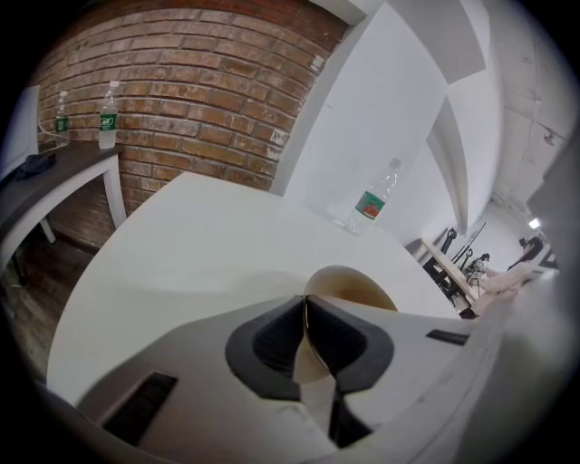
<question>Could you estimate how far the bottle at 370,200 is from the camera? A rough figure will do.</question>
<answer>Roughly 31 centimetres</answer>
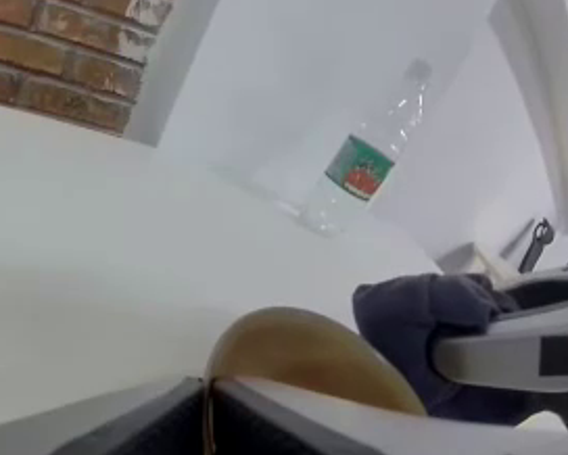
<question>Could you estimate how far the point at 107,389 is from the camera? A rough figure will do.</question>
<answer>Roughly 11 centimetres</answer>
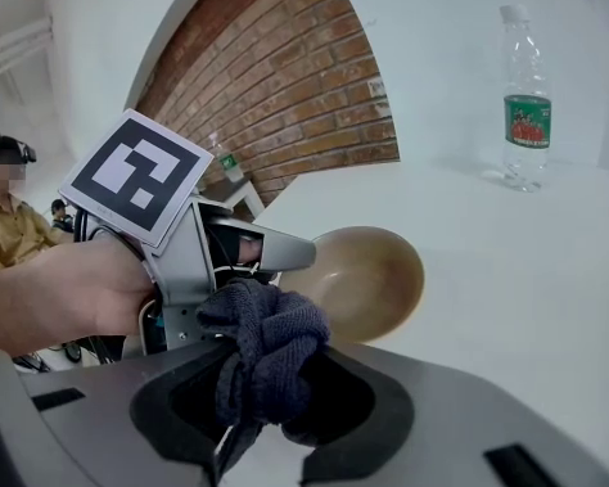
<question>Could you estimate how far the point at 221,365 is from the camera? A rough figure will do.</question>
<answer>Roughly 8 centimetres</answer>
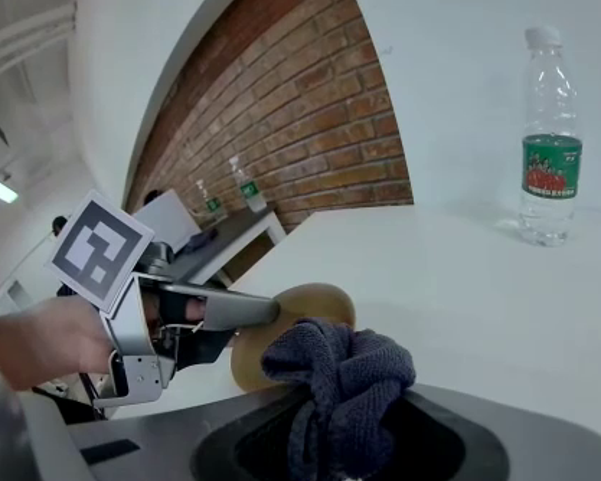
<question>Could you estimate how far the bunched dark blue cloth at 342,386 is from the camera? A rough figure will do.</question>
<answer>Roughly 7 centimetres</answer>
